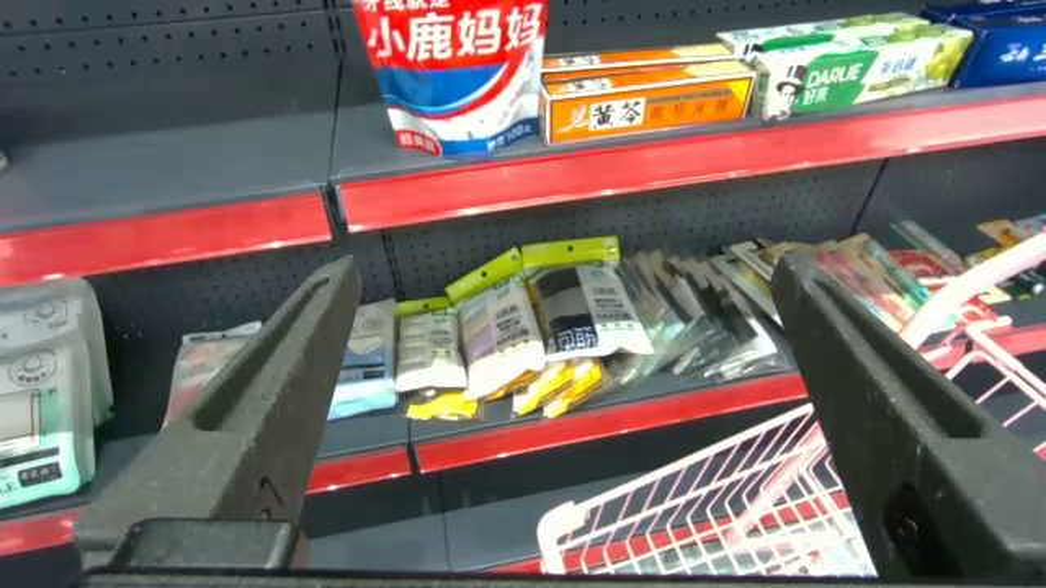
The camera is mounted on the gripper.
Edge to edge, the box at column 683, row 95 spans 0.048 m.
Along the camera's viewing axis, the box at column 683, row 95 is 0.459 m out.
